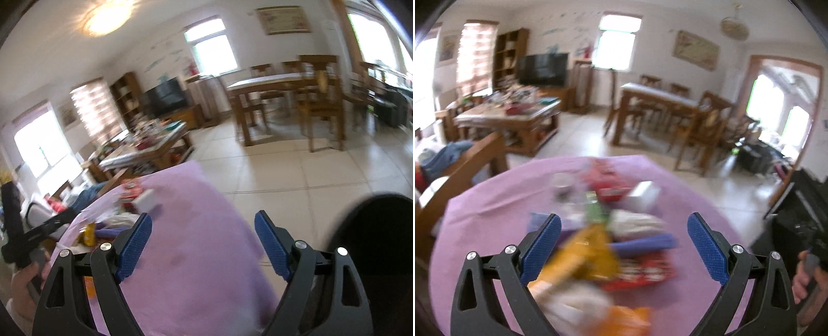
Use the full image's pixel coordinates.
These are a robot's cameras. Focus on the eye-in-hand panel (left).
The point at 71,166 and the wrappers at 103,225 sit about 3.85 m from each other.
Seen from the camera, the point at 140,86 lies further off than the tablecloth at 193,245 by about 3.43 m.
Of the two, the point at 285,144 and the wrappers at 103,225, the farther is the point at 285,144.
